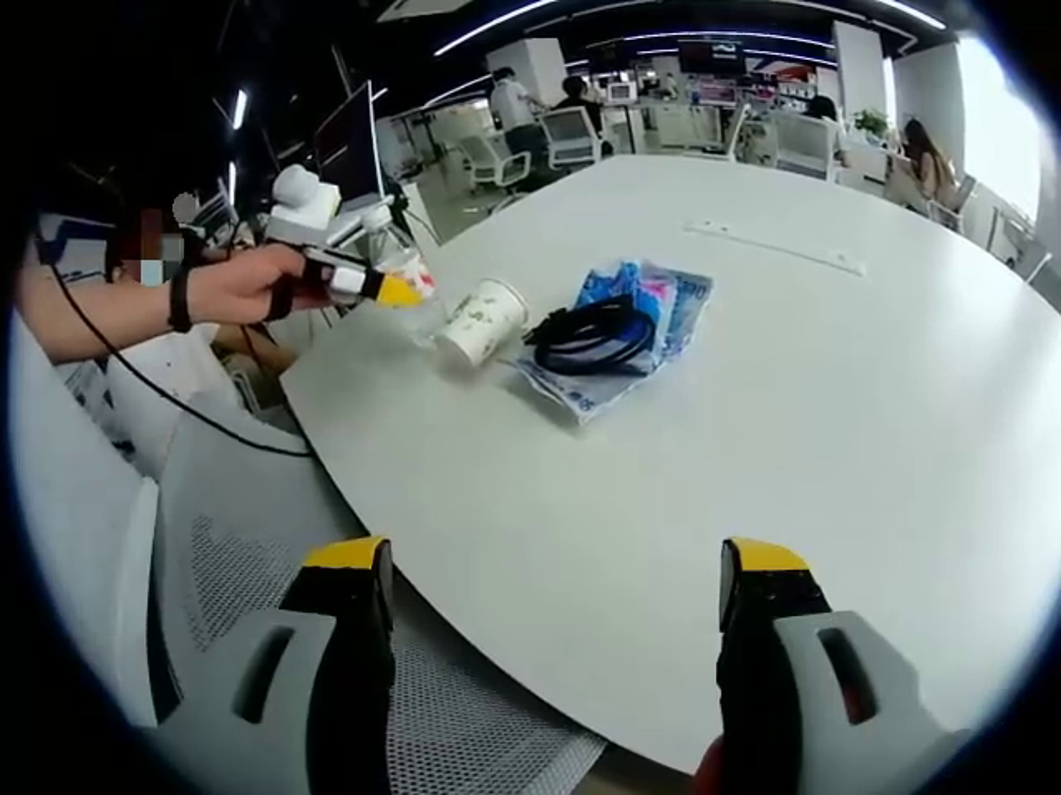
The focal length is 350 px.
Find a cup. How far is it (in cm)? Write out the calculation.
Location: (491, 313)
Endpoints: (461, 304), (501, 344)
Span in pixels = sqrt((501 - 461)^2 + (344 - 304)^2) = 57 px
Actual span: about 5.6 cm
Distance from the camera = focal length * actual span / span in pixels = 350 * 5.6 / 57 = 34.4 cm
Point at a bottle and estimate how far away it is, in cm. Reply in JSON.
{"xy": [395, 255], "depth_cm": 32.3}
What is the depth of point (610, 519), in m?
0.22
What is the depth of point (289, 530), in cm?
21.8
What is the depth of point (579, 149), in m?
2.49
